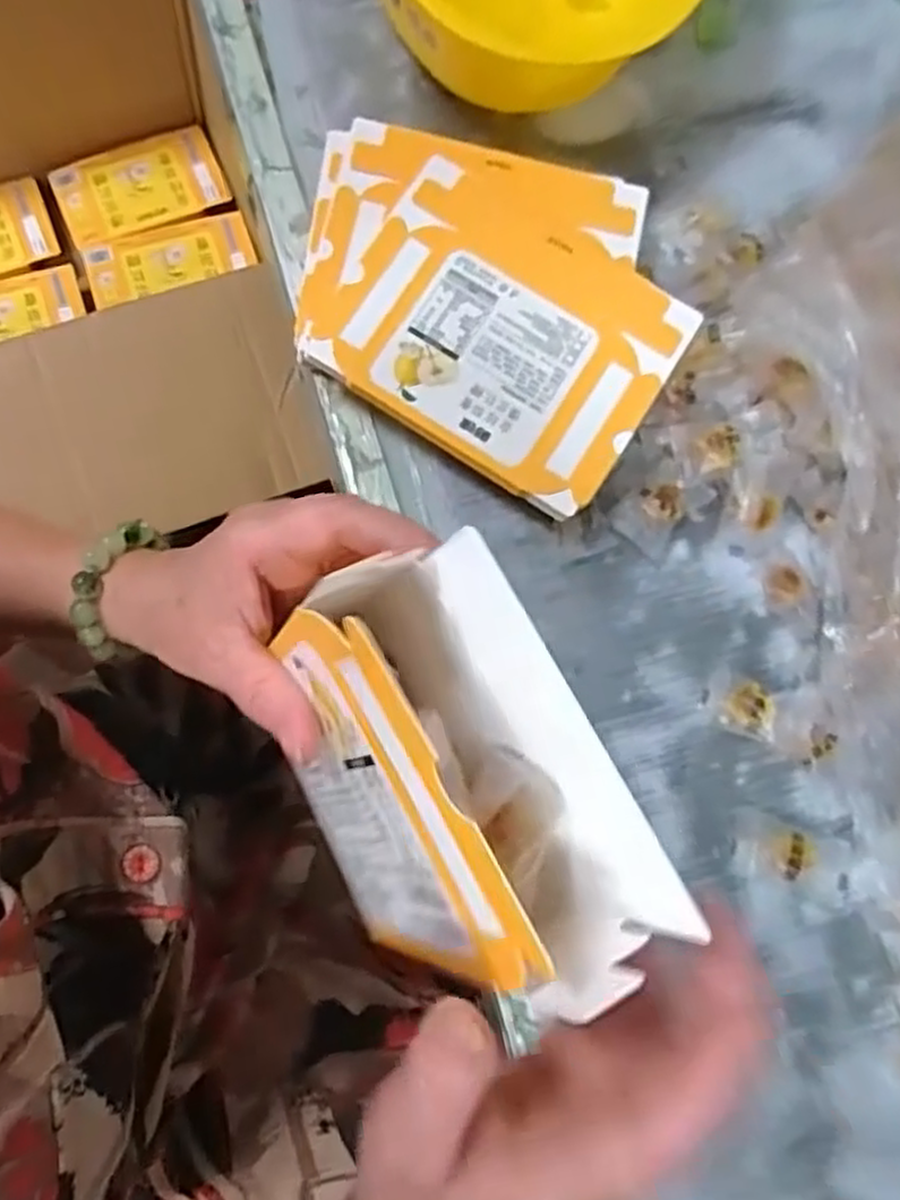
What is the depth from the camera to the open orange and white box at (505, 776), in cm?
20.7
